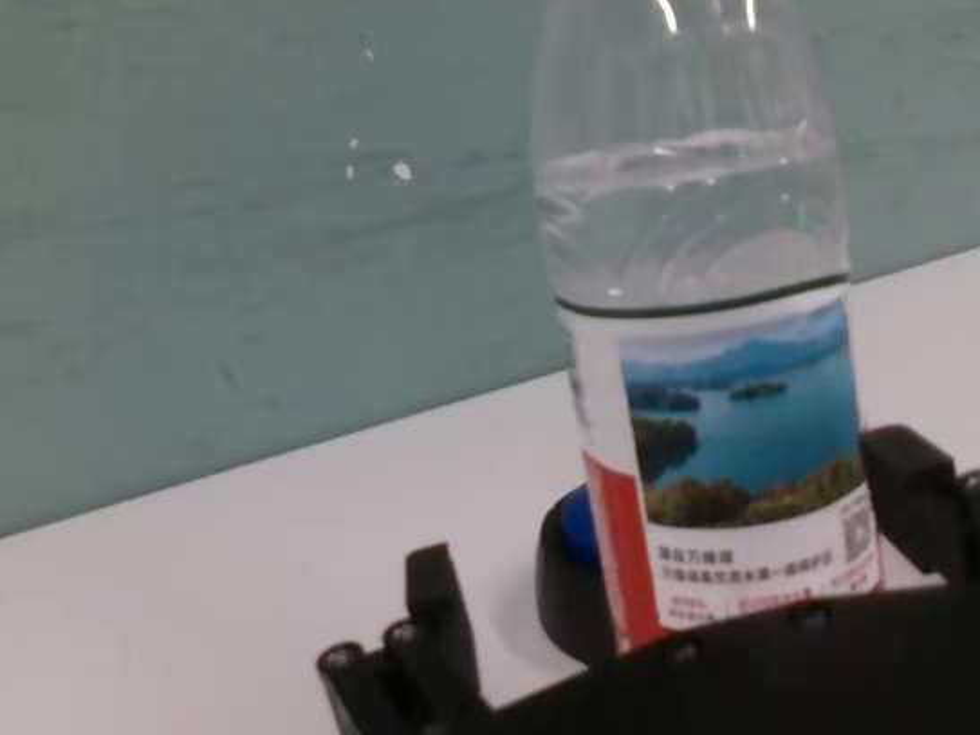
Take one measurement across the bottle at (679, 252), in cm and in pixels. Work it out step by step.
Physical size: about 5.9 cm
Edge pixels: (548, 264), (846, 239)
Apparent size = sqrt((846 - 548)^2 + (264 - 239)^2) = 299 px
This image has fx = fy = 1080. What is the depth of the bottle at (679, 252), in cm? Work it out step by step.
Distance from the camera = focal length * physical size / apparent size = 1080 * 5.9 / 299 = 21.3 cm
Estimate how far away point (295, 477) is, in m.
0.505
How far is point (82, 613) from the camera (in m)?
0.413
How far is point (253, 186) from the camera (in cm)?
50.6
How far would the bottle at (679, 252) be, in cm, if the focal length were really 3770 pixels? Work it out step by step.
Distance from the camera = focal length * physical size / apparent size = 3770 * 5.9 / 299 = 74.4 cm
